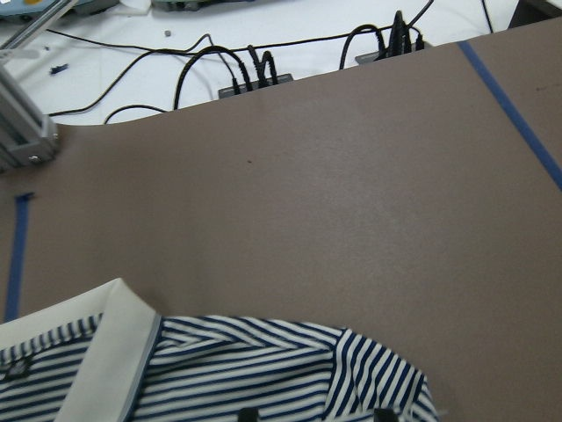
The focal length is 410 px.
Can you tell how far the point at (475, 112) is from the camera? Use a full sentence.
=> The z-distance from the camera to the point at (475, 112) is 330 mm.
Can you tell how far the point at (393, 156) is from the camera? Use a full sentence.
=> The z-distance from the camera to the point at (393, 156) is 317 mm.
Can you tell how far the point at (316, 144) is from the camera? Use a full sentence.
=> The z-distance from the camera to the point at (316, 144) is 329 mm.
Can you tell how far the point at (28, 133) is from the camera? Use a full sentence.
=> The z-distance from the camera to the point at (28, 133) is 312 mm.
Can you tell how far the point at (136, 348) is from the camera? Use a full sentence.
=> The z-distance from the camera to the point at (136, 348) is 255 mm.
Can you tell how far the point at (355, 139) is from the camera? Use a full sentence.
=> The z-distance from the camera to the point at (355, 139) is 328 mm.
